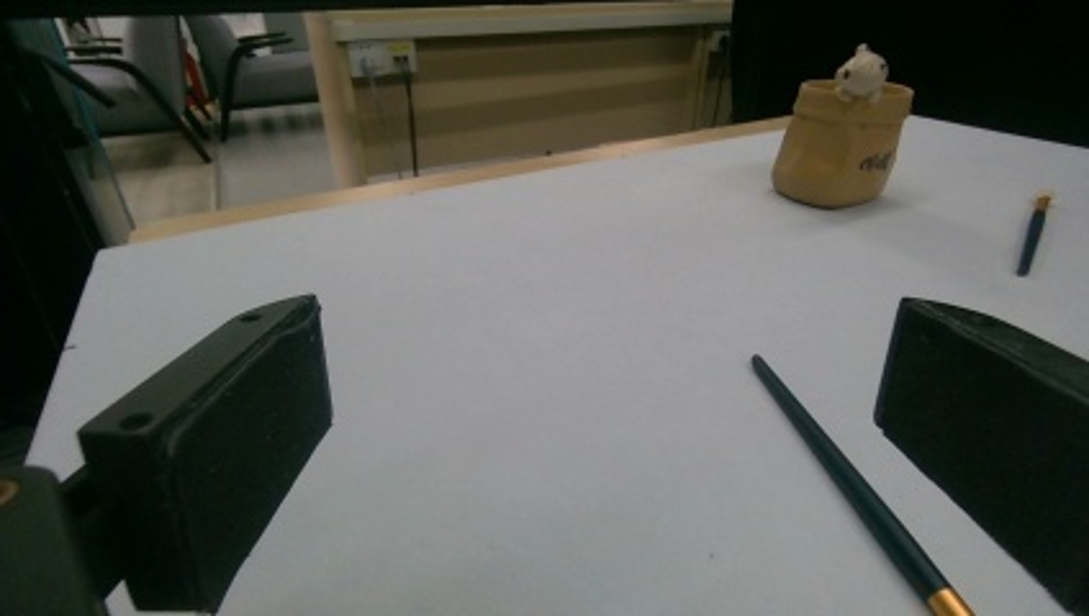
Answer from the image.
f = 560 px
The cup located at (841,139) — how wide is it in reality? [centimetres] Leave out the unit. Answer: 8
the depth at the dark pencil located at (895,537)? [centimetres] Leave out the unit. Answer: 16
Tell me how far into the scene the cup located at (841,139) sits, measured from the camera. [centimetres] Leave out the unit. Answer: 37
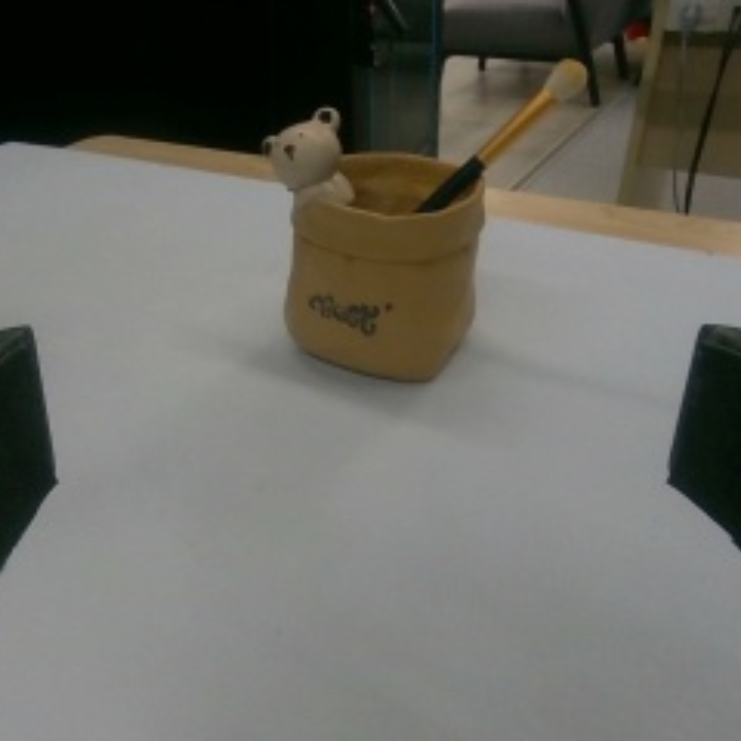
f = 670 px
The tan pot located at (381,282) — how wide is it in reality? [centimetres] Leave out the unit. Answer: 8
the depth at the slim pen-like stick located at (566,78)? [centimetres] Leave out the unit. Answer: 24
Tell me how far into the scene the tan pot located at (381,282) sits, measured from the camera. [centimetres] Leave out the unit. Answer: 26
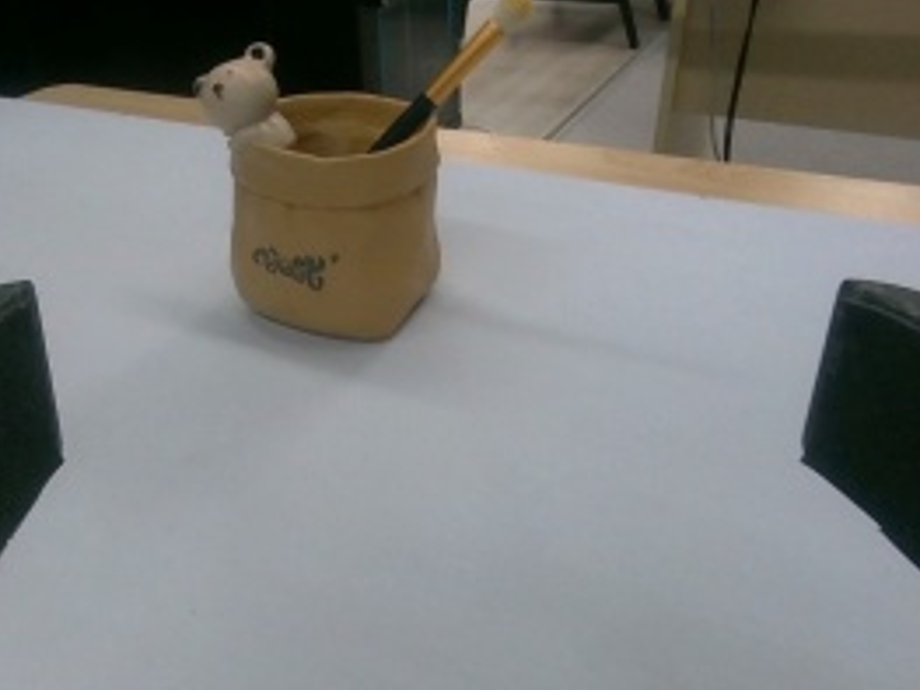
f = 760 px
The tan pouch-shaped holder located at (334,257) — how wide is it in reality? [centimetres] Leave out the unit. Answer: 7
the depth at the tan pouch-shaped holder located at (334,257)? [centimetres] Leave out the unit. Answer: 28
Tell me how far into the scene the brush located at (515,5) sits, measured from the camera. [centimetres] Leave out the unit. Answer: 26
